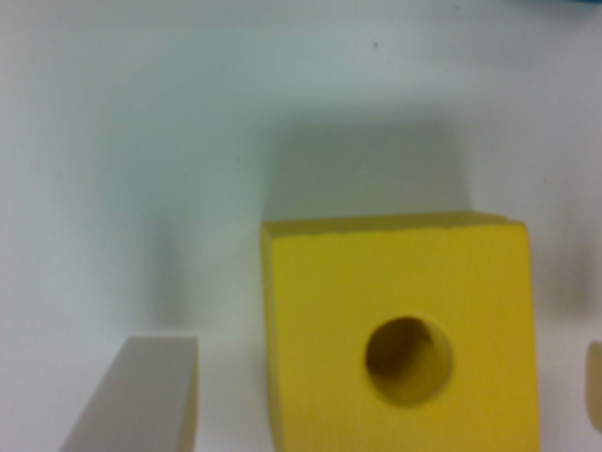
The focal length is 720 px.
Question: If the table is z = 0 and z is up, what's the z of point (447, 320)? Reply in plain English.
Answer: Relative to the table, the height of point (447, 320) is 3 centimetres.

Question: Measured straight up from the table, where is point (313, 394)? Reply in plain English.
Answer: Point (313, 394) is 3 centimetres above the table.

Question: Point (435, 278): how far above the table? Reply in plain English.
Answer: Point (435, 278) is 3 centimetres above the table.

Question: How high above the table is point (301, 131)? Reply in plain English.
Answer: Measured up from the table, point (301, 131) is at 0 centimetres.

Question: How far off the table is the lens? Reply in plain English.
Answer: The camera is 17 centimetres above the table.

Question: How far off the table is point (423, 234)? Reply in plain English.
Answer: Relative to the table, the height of point (423, 234) is 3 centimetres.

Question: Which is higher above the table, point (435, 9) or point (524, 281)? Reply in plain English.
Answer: The one that's higher is point (524, 281).

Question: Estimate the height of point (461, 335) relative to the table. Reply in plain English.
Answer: Relative to the table, the height of point (461, 335) is 3 centimetres.

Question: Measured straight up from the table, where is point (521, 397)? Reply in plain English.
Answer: Point (521, 397) is 3 centimetres above the table.

